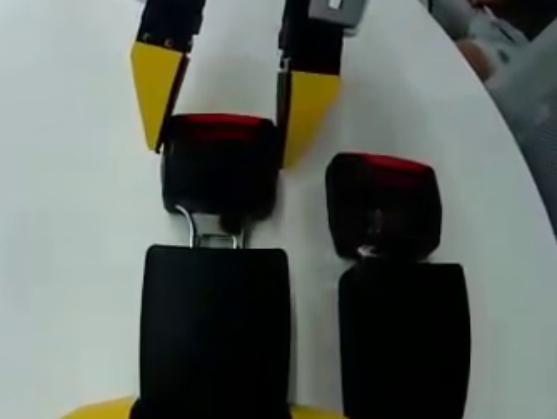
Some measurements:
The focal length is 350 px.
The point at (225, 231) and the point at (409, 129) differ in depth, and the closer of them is the point at (225, 231).
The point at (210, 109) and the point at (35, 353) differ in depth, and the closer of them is the point at (35, 353).
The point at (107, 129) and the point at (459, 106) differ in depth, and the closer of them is the point at (107, 129).
